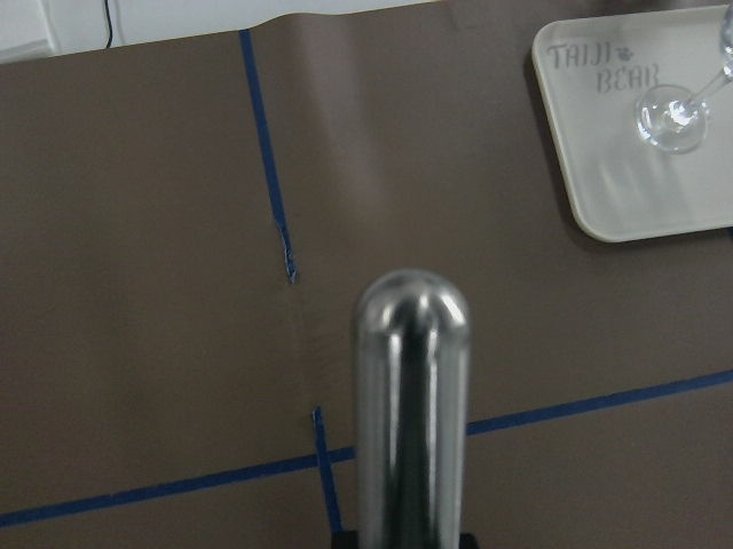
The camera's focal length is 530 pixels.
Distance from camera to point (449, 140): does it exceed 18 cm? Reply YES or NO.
YES
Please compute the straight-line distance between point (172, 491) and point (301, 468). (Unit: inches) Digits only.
4.0
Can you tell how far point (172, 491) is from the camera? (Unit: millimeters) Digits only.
409
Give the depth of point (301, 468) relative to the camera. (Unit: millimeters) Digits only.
410
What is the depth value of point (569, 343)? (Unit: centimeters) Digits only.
41.9
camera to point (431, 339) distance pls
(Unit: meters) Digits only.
0.211
